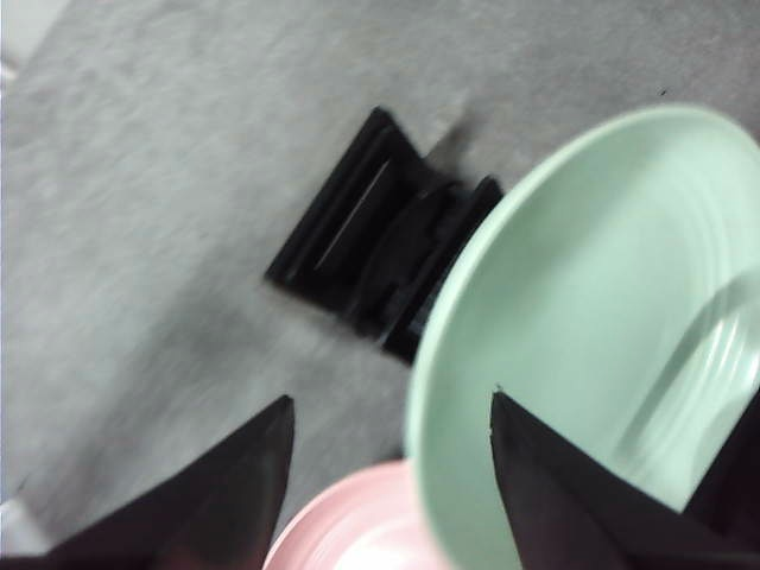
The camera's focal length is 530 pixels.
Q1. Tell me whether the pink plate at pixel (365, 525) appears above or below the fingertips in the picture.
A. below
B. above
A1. A. below

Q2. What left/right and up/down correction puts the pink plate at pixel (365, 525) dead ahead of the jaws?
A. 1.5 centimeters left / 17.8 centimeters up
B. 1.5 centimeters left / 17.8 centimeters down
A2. B. 1.5 centimeters left / 17.8 centimeters down

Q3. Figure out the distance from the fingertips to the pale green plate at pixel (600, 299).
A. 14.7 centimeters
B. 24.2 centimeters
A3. A. 14.7 centimeters

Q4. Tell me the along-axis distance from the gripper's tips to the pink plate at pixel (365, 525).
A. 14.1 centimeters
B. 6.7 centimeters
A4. A. 14.1 centimeters

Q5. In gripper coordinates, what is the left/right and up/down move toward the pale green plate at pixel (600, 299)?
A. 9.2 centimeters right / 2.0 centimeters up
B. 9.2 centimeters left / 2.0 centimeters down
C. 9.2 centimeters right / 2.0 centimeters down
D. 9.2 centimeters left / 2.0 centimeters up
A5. C. 9.2 centimeters right / 2.0 centimeters down

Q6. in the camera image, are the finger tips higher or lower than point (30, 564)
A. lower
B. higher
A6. B. higher

